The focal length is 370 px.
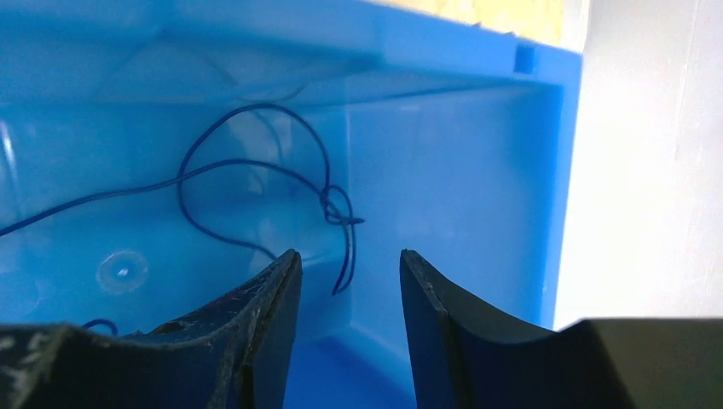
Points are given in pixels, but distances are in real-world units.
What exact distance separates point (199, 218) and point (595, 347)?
0.154m

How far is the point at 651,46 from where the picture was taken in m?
0.317

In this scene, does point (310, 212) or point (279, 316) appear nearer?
point (279, 316)

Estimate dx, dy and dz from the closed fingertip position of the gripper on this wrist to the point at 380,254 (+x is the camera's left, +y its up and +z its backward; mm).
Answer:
(-14, -4, -44)

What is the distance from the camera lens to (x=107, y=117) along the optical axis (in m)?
0.131

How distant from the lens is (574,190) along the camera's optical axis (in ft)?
1.262

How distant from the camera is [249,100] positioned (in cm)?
15.3

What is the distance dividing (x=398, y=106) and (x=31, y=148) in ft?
0.439

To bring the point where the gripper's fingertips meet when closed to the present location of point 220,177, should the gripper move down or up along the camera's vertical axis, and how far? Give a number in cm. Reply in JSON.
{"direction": "up", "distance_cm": 3.3}

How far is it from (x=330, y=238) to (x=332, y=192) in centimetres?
2.5

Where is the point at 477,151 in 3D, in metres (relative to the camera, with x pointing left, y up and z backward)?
(-0.043, 0.021, -0.137)

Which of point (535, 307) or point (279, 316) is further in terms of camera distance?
point (535, 307)

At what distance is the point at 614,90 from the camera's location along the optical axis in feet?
1.125

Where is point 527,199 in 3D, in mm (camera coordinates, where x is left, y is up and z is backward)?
(-57, 3, -127)

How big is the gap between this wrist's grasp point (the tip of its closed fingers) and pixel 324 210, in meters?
0.054

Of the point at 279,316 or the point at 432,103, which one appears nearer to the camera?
the point at 279,316

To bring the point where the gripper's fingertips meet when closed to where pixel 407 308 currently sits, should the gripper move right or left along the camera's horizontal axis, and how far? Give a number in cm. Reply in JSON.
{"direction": "right", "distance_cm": 1.9}

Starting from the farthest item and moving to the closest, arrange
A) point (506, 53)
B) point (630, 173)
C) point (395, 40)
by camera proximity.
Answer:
point (630, 173) > point (506, 53) > point (395, 40)

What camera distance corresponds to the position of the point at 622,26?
1.082ft

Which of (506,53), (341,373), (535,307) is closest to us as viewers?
(506,53)

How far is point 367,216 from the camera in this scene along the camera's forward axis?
19.7 centimetres

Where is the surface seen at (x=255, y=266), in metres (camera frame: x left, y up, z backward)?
(0.051, -0.029, -0.178)

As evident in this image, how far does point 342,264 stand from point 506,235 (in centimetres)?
10.2

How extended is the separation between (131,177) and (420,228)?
12.0cm

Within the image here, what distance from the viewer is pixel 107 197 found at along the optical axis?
135mm

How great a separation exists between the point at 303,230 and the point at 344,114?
64 mm

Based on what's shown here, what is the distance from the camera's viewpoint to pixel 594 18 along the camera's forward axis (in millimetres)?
344
